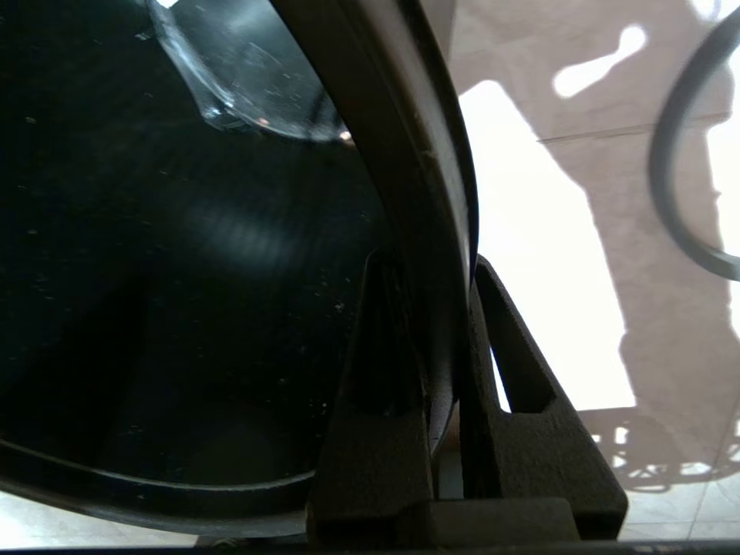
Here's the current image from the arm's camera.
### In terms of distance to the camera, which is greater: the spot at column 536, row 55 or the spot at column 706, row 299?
spot at column 706, row 299

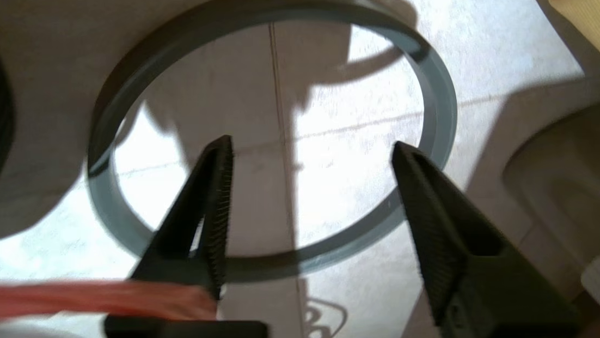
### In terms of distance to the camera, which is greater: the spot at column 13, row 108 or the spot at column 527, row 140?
spot at column 527, row 140

